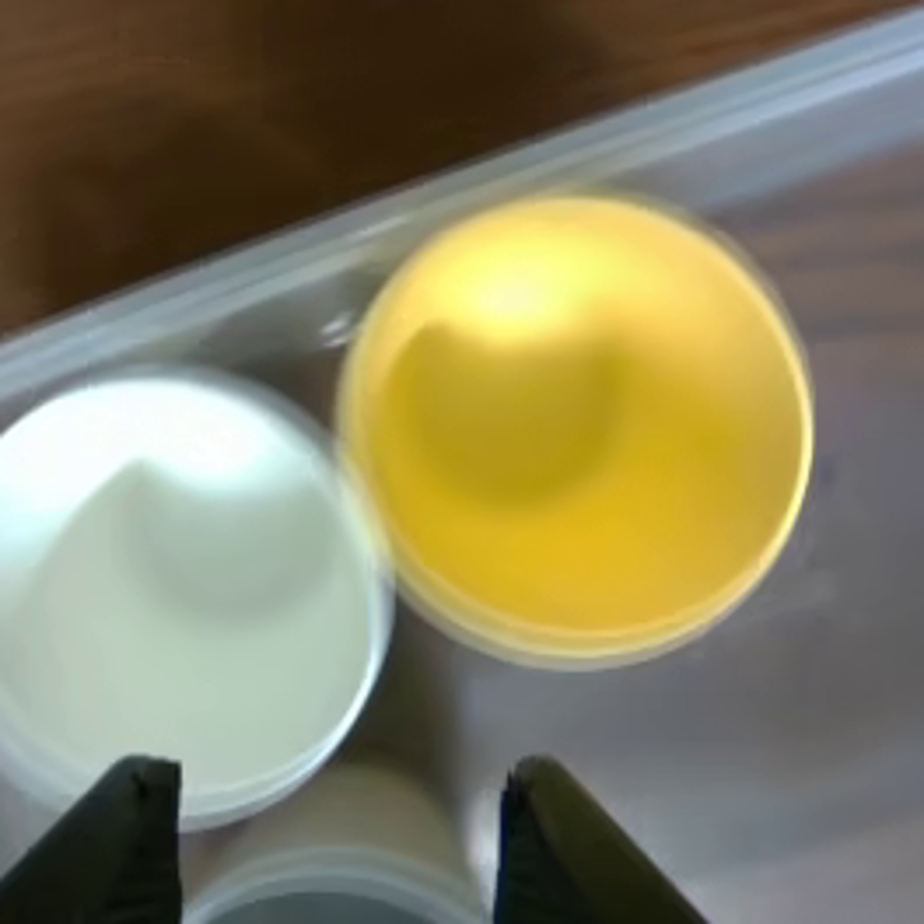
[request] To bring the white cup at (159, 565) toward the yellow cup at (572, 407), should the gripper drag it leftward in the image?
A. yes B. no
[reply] B. no
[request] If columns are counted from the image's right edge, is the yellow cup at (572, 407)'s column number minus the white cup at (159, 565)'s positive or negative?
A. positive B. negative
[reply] B. negative
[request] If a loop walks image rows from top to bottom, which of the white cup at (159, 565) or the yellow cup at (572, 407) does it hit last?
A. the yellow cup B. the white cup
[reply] B. the white cup
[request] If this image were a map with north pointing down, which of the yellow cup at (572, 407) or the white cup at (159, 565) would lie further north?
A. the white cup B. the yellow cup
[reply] A. the white cup
